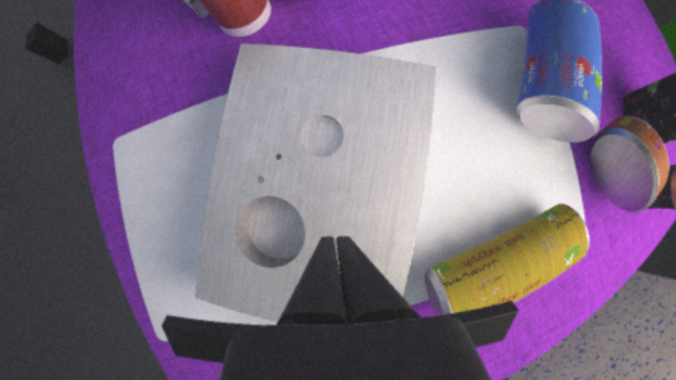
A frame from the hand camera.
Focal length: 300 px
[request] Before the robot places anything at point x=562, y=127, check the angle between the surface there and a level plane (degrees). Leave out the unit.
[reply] 90
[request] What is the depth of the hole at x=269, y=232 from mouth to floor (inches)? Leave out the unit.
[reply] 1.2
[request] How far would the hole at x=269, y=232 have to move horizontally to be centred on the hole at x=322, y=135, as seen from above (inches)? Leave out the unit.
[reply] 3.0
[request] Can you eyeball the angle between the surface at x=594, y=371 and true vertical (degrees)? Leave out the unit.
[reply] 0
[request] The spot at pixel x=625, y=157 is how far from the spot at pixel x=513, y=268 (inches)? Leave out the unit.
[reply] 5.8
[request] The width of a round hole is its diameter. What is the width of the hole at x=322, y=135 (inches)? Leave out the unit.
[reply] 1.1
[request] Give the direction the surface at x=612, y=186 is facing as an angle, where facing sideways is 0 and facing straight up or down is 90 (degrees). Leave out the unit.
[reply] 0
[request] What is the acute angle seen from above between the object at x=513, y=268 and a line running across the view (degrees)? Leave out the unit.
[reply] 19
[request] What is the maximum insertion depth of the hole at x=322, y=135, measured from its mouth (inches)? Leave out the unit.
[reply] 0.2
